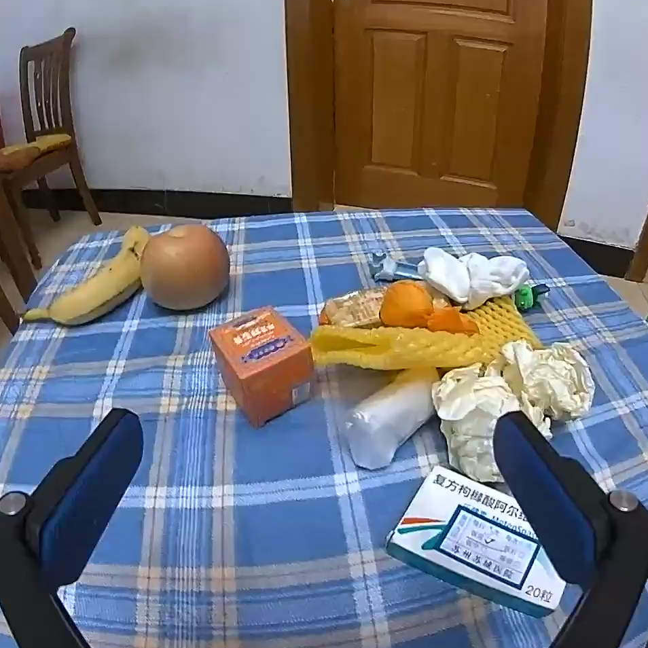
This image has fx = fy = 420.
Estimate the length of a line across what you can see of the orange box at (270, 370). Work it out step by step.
Real span ≈ 6.1 cm
Edges: (239, 316), (291, 406)
Span in the image = sqrt((291 - 239)^2 + (406 - 316)^2) = 104 px
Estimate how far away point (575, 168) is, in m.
1.163
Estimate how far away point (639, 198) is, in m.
1.130
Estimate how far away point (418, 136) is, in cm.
149.2
